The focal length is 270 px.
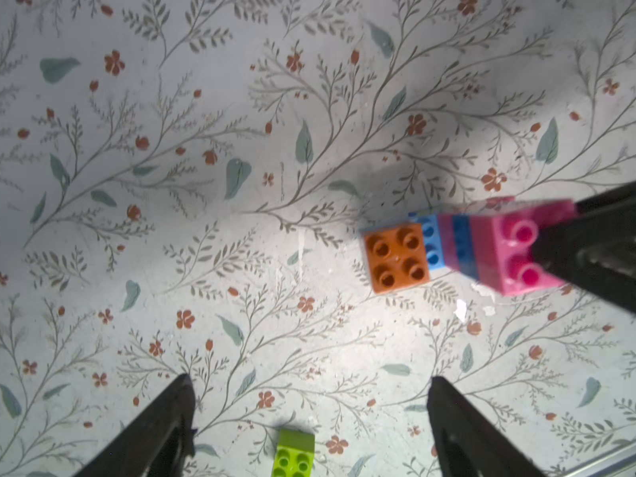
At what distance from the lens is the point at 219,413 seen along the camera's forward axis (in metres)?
0.236

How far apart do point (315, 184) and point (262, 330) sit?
4.90 inches

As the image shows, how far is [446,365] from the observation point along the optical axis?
0.752ft

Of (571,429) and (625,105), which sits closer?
(625,105)

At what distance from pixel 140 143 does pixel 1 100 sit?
0.375 ft

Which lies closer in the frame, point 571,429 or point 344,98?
point 344,98

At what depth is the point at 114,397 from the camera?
0.236 metres

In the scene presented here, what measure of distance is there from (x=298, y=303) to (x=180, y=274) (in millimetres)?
101

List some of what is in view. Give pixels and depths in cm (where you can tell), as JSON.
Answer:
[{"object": "loose lime green brick", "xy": [295, 452], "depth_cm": 21.8}, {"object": "light-blue bar", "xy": [431, 242]}, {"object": "orange brick", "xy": [396, 258], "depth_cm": 14.5}]

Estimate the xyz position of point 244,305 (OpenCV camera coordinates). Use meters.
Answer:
(-0.062, 0.053, 0.227)

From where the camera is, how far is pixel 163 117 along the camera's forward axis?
215mm

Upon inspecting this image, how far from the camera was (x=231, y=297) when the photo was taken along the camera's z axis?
22.7 centimetres

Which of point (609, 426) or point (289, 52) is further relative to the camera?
point (609, 426)

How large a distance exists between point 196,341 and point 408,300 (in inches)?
7.25

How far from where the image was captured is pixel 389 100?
21.1 centimetres

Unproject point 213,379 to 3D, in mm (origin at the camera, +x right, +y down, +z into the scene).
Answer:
(-91, 115, 233)

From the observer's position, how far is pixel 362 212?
0.219 meters

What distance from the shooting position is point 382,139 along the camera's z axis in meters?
0.214
